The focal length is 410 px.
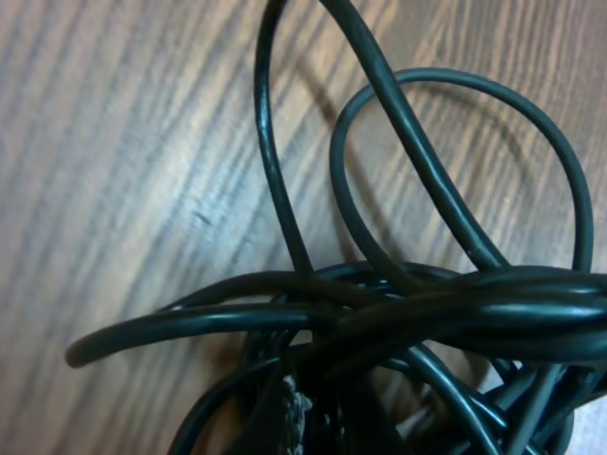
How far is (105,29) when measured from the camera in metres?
0.127

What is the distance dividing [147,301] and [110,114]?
0.056 meters

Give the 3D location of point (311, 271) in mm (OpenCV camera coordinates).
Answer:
(3, 12, 118)

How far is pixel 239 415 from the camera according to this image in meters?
0.116

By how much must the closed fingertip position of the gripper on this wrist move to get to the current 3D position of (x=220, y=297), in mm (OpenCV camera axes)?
(-28, -14, 21)

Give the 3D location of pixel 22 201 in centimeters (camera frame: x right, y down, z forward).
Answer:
(-7.9, -0.7, 12.0)

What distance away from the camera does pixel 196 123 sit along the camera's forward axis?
12.5cm

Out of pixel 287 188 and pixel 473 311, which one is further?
pixel 287 188

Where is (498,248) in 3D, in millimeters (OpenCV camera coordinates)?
(62, 7, 127)

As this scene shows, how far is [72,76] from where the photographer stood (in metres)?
0.125

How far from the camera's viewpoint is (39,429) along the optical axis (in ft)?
0.372

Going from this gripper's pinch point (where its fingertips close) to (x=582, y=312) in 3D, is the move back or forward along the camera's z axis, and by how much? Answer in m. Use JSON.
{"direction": "back", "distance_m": 0.034}

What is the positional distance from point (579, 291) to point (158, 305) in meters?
0.103

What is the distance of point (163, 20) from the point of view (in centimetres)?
12.9

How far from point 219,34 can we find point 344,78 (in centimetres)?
4.1

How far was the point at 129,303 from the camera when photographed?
0.118m

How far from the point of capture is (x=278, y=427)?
6.2 cm

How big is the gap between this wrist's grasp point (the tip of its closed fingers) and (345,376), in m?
0.014

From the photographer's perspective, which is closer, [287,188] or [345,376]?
[345,376]

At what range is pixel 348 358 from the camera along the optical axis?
8.3 centimetres

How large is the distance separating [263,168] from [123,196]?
0.041m

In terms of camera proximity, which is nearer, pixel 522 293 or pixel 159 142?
pixel 522 293

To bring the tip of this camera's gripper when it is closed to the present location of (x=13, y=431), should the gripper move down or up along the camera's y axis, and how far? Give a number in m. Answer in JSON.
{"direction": "down", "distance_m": 0.020}

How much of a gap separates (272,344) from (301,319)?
2.4 centimetres

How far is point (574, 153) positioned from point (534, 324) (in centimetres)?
9.4
